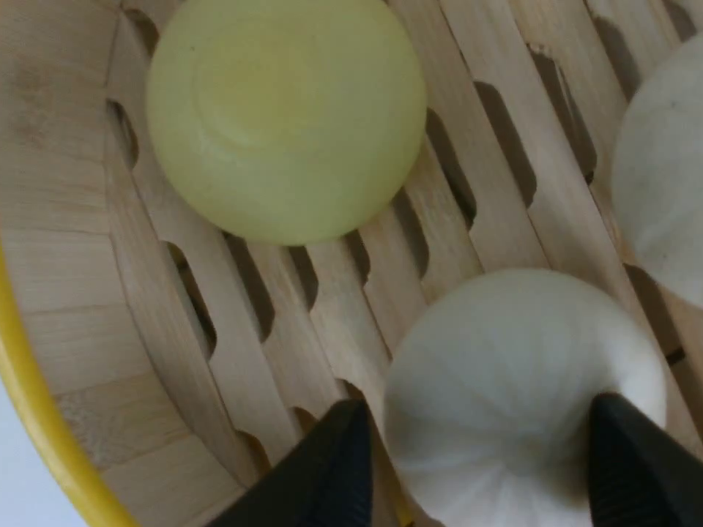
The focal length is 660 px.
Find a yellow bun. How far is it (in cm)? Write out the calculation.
Location: (287, 94)
Edges: (149, 122), (424, 122)
Apparent size = 424 - 149 = 275 px
Actual size ~ 5.4 cm
Depth = focal length * actual size / apparent size = 660 * 5.4 / 275 = 13.0 cm
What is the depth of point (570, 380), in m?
0.115
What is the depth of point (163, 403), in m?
0.159
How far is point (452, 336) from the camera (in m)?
0.121
